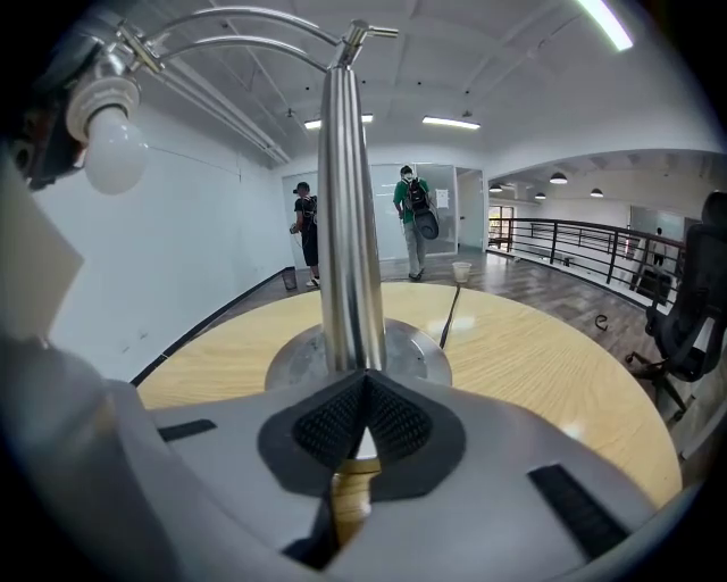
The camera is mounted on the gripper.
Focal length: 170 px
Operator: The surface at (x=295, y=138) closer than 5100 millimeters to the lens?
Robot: Yes
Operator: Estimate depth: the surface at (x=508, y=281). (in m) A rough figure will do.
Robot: ~2.12 meters
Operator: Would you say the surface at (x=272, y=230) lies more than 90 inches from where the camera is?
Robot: Yes
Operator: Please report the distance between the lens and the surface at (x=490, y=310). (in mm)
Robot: ~238 millimeters
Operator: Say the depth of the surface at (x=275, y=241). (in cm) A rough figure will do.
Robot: ~369 centimeters
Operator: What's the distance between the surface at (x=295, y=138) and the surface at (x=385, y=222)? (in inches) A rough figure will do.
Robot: ~119 inches
